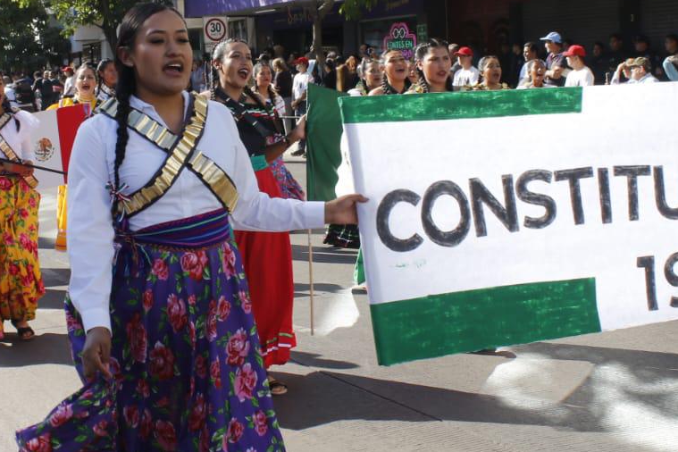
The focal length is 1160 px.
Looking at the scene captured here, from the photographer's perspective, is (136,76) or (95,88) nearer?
(136,76)

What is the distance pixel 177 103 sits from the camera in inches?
137

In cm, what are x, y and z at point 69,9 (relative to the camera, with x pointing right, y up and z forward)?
(-704, 565, 2947)

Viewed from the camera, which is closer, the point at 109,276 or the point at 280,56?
the point at 109,276

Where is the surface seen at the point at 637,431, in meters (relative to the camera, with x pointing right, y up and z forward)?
(1.32, -0.90, 5.39)

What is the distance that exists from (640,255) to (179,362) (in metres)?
1.75

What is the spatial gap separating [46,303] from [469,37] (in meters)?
16.7

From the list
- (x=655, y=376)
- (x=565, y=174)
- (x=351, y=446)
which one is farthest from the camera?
(x=655, y=376)

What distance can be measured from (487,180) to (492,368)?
267 cm

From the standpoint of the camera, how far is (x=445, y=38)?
24.3m

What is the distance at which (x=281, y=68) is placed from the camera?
23.6 meters

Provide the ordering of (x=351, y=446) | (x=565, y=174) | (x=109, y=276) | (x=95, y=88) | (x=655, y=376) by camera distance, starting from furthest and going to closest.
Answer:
(x=95, y=88)
(x=655, y=376)
(x=351, y=446)
(x=565, y=174)
(x=109, y=276)

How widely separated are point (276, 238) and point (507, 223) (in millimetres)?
2362

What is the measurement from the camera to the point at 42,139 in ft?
28.3

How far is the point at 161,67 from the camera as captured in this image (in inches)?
132

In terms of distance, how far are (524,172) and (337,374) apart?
2675 millimetres

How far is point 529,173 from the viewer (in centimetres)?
410

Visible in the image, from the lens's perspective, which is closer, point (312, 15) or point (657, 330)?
point (657, 330)

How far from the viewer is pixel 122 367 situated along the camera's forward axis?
3.48m

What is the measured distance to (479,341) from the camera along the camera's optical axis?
392 cm

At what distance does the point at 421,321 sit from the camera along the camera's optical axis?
3.84 meters

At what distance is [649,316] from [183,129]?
1838 millimetres

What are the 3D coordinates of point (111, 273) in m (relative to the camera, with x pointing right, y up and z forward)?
(-0.67, -0.14, 3.39)
